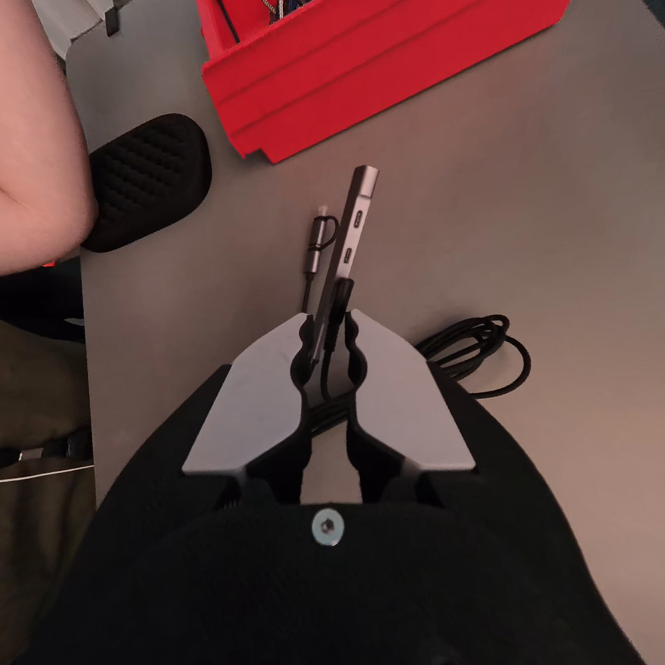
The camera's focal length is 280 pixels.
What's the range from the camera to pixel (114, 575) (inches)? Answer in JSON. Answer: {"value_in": 1.9}
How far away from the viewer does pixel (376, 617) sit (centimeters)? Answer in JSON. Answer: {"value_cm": 4.0}
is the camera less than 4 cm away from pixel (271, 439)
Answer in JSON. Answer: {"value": false}
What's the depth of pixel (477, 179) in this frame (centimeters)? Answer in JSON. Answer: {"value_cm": 22.6}
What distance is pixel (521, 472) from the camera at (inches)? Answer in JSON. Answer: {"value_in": 2.5}
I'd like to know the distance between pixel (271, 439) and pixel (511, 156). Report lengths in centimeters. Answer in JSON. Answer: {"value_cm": 27.6}
